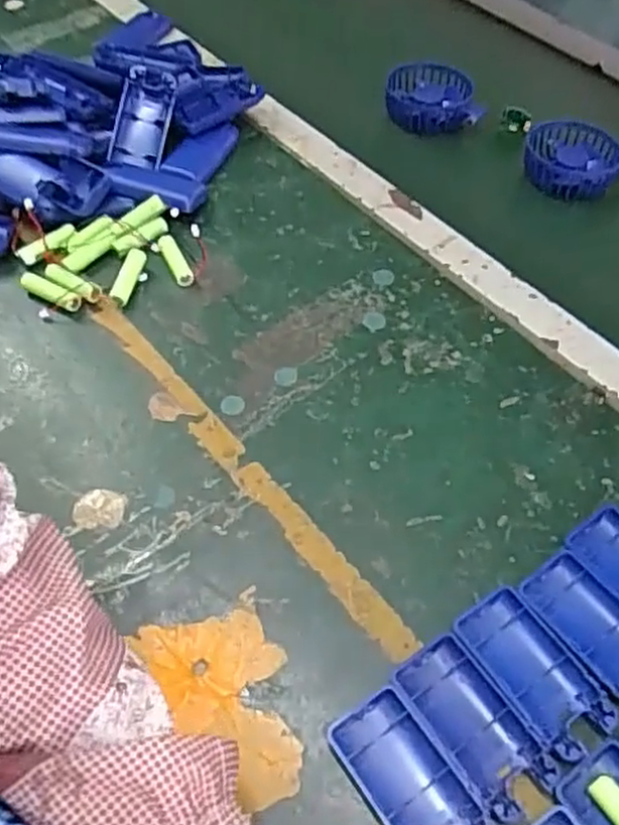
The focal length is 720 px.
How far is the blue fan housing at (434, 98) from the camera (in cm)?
75.8
